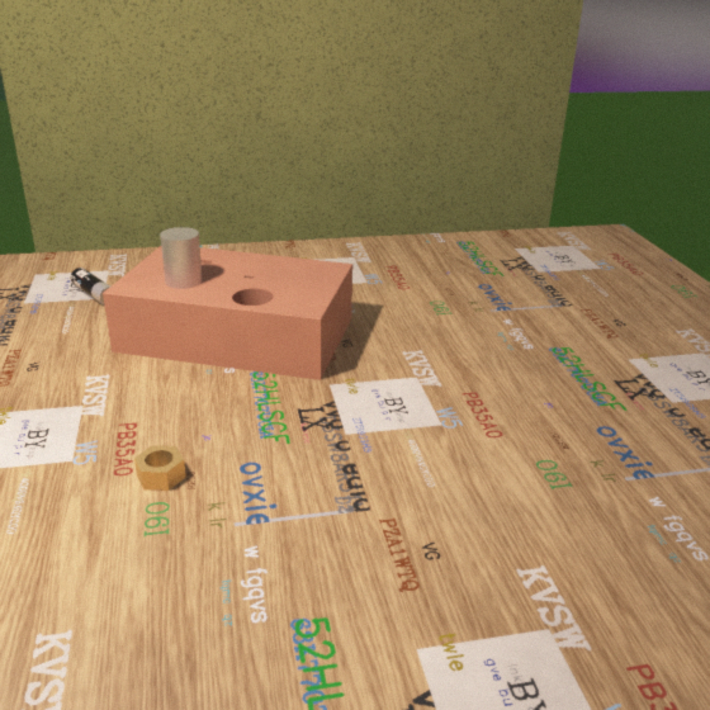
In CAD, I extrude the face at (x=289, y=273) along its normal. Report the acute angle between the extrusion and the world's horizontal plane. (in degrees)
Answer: 90°
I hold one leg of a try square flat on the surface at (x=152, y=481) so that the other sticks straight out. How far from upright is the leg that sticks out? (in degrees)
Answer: 90°
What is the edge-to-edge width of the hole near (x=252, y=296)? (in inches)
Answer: 1.5 inches
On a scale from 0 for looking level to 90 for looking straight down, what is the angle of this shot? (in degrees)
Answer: 29°
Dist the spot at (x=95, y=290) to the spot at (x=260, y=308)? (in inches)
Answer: 9.3 inches
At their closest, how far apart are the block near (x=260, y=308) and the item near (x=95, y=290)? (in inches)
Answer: 1.8 inches
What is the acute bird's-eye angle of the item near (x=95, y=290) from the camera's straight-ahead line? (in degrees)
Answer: 43°
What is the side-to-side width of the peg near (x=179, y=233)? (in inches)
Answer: 1.4 inches
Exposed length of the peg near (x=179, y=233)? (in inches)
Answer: 1.9 inches
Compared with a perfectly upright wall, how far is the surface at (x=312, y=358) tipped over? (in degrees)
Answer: 0°
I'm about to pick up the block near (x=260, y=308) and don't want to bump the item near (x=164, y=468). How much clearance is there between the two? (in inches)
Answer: 5.8 inches
